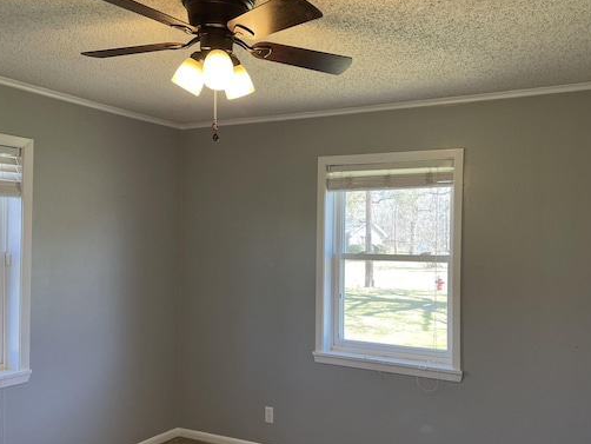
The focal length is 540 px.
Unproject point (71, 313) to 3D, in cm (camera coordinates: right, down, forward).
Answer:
(-144, 59, 356)

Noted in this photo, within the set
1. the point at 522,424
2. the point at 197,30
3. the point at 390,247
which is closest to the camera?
the point at 197,30

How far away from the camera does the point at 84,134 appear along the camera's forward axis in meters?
3.64

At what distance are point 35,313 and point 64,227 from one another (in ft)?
1.82

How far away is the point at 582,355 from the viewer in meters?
2.92

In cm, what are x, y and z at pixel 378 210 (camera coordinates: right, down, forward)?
(56, -8, 365)

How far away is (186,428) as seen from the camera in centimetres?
428

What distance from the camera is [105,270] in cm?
380

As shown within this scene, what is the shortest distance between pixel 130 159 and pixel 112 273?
0.82 meters

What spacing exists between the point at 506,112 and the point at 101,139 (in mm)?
2624

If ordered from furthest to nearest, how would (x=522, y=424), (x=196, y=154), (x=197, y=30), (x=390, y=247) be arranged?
(x=196, y=154)
(x=390, y=247)
(x=522, y=424)
(x=197, y=30)

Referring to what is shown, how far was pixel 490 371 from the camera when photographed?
3.16m

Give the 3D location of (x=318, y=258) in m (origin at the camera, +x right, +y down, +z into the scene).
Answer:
(0.16, 0.25, 3.75)

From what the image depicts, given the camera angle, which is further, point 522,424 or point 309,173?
point 309,173

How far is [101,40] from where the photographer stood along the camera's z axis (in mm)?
2455

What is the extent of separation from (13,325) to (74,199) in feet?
2.79

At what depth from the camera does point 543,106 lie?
121 inches

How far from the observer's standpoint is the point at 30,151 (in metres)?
3.31

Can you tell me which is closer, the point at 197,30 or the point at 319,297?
the point at 197,30

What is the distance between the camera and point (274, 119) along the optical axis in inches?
156

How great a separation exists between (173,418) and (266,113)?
2.47m

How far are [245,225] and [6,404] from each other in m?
1.87
